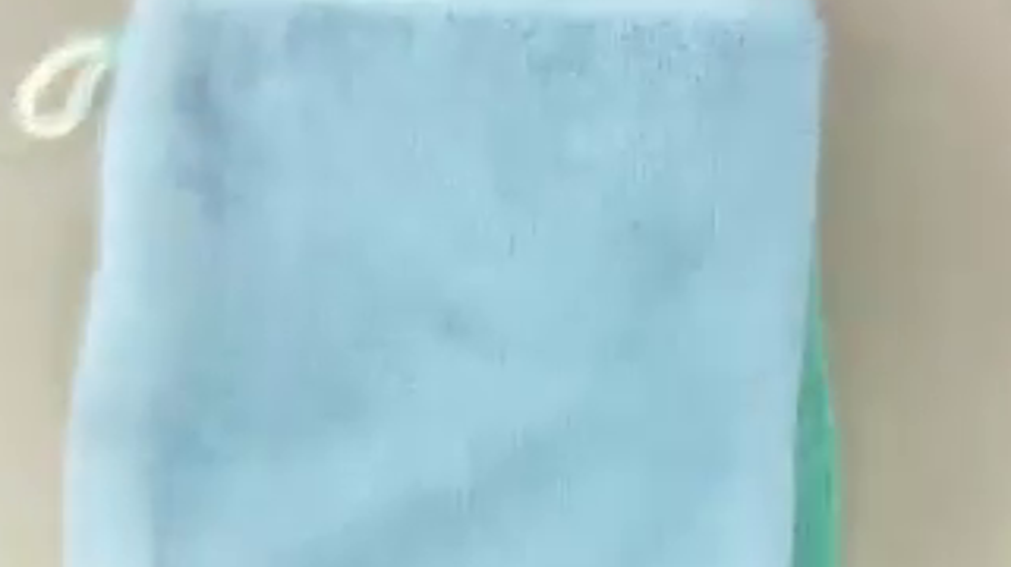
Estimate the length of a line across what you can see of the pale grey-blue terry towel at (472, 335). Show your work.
Actual size ≈ 18.3 cm
Edges: (90, 307), (800, 359)
Size in pixels = √((800 − 90)² + (359 − 307)²) = 712 px
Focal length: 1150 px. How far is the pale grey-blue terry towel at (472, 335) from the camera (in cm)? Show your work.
Depth = focal length × actual size ÷ size in pixels = 1150 × 18.3 ÷ 712 = 29.6 cm
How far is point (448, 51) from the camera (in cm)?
26.6
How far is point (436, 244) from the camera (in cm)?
27.6
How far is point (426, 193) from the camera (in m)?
0.274
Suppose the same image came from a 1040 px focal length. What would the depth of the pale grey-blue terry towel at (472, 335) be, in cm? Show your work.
Depth = focal length × actual size ÷ size in pixels = 1040 × 18.3 ÷ 712 = 26.7 cm
